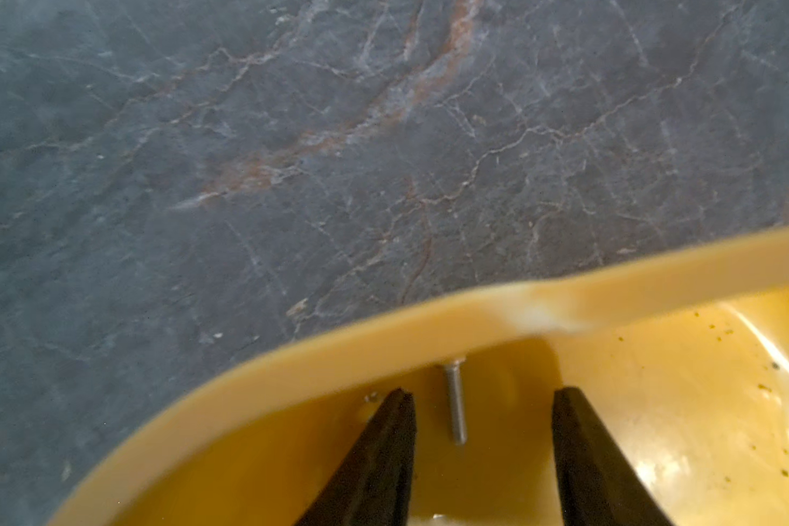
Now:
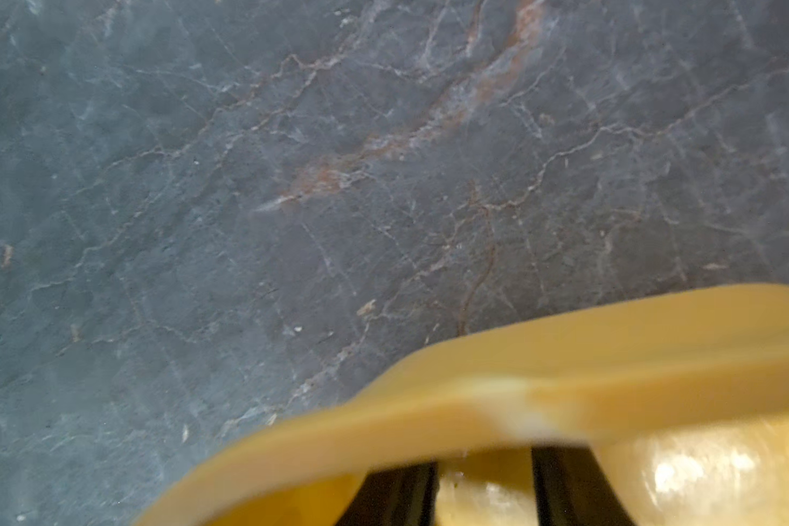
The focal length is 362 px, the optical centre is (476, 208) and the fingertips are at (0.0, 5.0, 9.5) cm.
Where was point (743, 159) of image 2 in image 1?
[645, 158]
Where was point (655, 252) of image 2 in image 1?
[576, 240]
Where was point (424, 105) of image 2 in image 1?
[362, 104]
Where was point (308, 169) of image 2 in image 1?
[236, 165]
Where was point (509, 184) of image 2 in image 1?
[445, 180]
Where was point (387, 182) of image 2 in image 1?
[323, 178]
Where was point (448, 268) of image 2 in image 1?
[385, 262]
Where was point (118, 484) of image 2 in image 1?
out of view
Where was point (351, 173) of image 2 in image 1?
[284, 168]
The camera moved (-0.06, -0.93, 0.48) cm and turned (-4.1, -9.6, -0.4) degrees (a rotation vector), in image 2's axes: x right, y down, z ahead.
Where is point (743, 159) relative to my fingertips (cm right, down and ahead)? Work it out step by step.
Match in image 1: (645, 158)
Lens distortion: small
Corrected for the turn = (645, 158) rotated by (4.1, 9.6, 0.4) degrees = (729, 126)
Disparity in y = 126 − 159 = -33 px
Pixels from centre = 126 − 208 = -82 px
Depth = (focal length × move down − pixels from centre × move ahead) / disparity = (362 × (-0.93) − (-82) × 0.48) / (-33) = (-336.66 − (-39.36)) / (-33) = -297.3 / (-33) = 9.0 cm
Right of the camera = (x − centre x) × depth / focal length = (743 − 476) × 9.0 / 362 = 6.6 cm
Down from the camera = (y − centre y) × depth / focal length = (159 − 208) × 9.0 / 362 = -1.2 cm
Offset = (right, down, depth) − fingertips = (6.6, -1.2, 9.0) − (0.0, 5.0, 9.5) = (6.6, -6.2, -0.5) cm
Between the fingers? no
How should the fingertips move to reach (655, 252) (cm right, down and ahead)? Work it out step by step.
Match in image 1: (576, 240)
Lens distortion: small
Corrected for the turn = (576, 240) rotated by (4.1, 9.6, 0.4) degrees = (644, 216)
Disparity in y = 216 − 252 = -36 px
Pixels from centre = 216 − 208 = 8 px
Depth = (focal length × move down − pixels from centre × move ahead) / disparity = (362 × (-0.93) − 8 × 0.48) / (-36) = (-336.66 − 3.84) / (-36) = -340.5 / (-36) = 9.5 cm
Right of the camera = (x − centre x) × depth / focal length = (655 − 476) × 9.5 / 362 = 4.7 cm
Down from the camera = (y − centre y) × depth / focal length = (252 − 208) × 9.5 / 362 = 1.2 cm
Offset = (right, down, depth) − fingertips = (4.7, 1.2, 9.5) − (0.0, 5.0, 9.5) = (4.7, -3.8, 0.0) cm
Between the fingers? no
